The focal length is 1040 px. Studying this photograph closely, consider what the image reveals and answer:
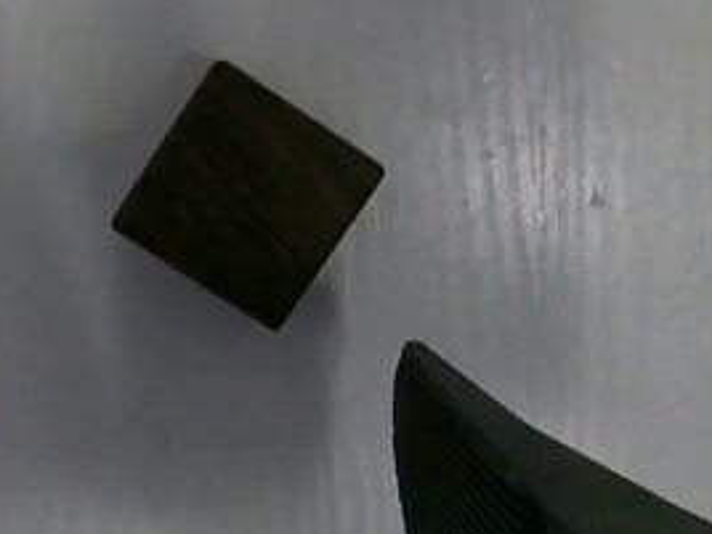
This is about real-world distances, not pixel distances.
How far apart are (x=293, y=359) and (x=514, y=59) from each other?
0.06 metres

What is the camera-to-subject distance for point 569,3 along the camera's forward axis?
6.53 inches

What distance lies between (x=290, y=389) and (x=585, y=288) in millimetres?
51

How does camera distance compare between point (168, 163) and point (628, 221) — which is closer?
point (168, 163)

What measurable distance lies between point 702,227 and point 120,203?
0.310ft

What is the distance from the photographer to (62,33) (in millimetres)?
154

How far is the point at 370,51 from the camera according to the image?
0.532ft

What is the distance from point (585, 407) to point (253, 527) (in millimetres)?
59

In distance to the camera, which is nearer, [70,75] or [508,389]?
[70,75]

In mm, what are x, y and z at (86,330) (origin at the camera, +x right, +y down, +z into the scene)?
(-43, 10, 164)

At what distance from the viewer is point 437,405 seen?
0.407 ft

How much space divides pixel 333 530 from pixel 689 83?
93mm

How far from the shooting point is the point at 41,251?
160 millimetres

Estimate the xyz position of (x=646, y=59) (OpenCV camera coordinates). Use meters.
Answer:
(0.045, -0.033, 0.170)

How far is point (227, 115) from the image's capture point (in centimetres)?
14.7

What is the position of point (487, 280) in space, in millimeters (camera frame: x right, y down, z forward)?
(21, 2, 173)

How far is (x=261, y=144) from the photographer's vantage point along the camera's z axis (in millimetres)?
149

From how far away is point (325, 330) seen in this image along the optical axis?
17.0 centimetres

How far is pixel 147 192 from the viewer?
14.8cm

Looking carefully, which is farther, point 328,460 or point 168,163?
point 328,460

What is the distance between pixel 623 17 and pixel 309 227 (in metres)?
0.06
